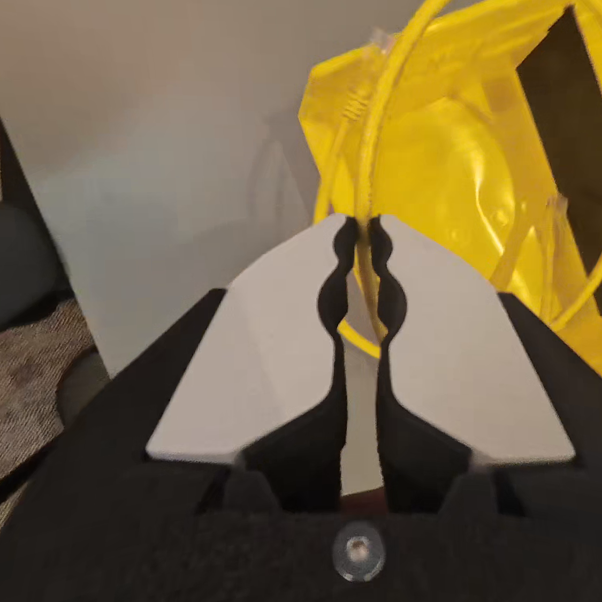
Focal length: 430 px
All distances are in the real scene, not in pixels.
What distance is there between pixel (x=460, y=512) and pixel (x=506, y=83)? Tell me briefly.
The distance from pixel (x=460, y=512) to pixel (x=506, y=83) is 29 cm.
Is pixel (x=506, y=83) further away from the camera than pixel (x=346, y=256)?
Yes
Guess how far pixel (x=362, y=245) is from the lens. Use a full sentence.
From where the picture was taken, pixel (x=362, y=245) is about 14 cm away.
